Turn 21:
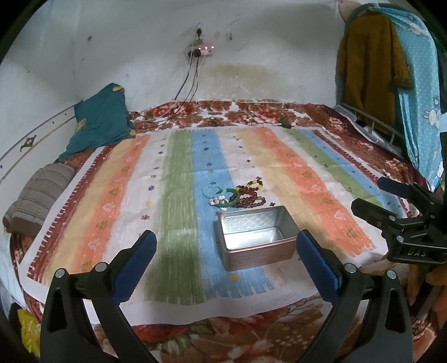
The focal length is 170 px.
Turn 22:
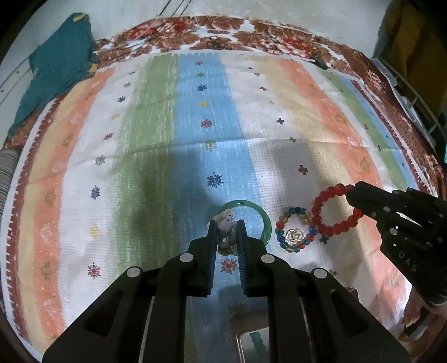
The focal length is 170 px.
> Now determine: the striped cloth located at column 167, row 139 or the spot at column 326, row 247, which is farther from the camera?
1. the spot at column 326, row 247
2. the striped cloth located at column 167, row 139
2
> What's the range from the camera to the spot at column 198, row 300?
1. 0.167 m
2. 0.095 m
1
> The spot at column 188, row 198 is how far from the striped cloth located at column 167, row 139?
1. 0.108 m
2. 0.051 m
1
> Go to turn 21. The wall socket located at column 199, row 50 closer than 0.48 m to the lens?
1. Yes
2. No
2
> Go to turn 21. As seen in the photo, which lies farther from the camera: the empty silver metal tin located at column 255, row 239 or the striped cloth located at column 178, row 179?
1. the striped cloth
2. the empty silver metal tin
1
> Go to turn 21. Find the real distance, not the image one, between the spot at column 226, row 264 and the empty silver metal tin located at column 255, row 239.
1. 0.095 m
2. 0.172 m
1
